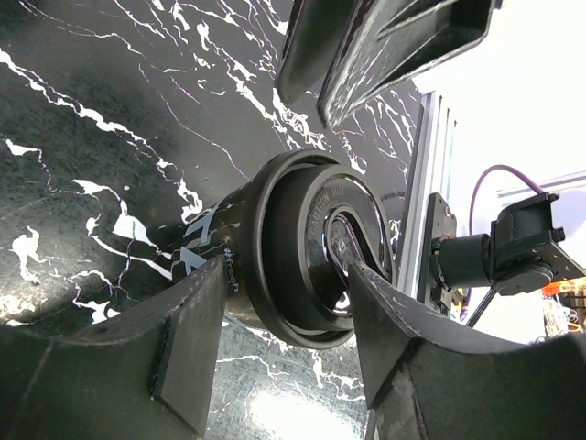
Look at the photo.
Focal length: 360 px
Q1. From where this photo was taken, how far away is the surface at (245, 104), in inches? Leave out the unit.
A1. 11.0

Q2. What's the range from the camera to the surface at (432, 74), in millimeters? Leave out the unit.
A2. 580

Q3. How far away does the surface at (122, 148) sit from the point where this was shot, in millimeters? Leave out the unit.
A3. 203

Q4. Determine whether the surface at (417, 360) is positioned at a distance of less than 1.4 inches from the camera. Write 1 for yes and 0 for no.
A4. 0

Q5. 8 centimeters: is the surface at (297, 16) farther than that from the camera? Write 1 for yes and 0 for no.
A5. 1

